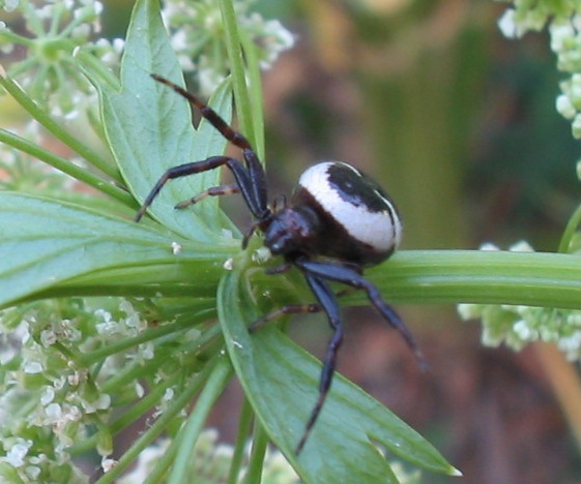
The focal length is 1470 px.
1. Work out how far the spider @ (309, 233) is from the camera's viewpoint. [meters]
0.074 m
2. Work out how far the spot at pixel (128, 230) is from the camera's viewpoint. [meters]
0.065 m
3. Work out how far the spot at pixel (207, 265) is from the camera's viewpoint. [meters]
0.068 m
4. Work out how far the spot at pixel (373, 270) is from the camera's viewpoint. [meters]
0.071 m
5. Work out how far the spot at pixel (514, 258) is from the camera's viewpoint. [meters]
0.069 m
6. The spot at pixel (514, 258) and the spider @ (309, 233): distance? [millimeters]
11 mm
